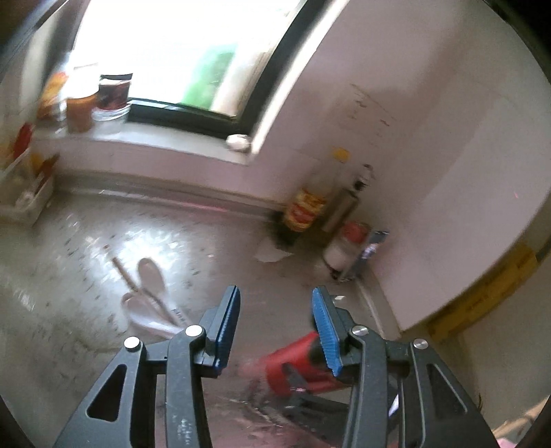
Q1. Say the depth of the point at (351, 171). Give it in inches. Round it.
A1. 19 inches

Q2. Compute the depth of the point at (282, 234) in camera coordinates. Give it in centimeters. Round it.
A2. 52 centimeters

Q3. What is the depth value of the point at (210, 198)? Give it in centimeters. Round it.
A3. 46 centimeters

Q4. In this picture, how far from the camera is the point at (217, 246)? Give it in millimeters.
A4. 413 millimeters

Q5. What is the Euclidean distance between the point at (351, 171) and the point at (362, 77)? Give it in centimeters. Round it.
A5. 24 centimeters

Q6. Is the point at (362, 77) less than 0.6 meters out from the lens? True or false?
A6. true

